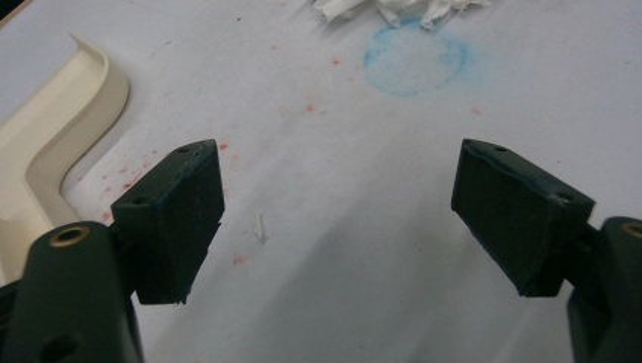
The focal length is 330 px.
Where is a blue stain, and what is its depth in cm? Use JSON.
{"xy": [418, 61], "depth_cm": 14.9}
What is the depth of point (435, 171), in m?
0.122
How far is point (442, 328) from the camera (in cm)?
9.9
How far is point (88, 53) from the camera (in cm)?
22.6
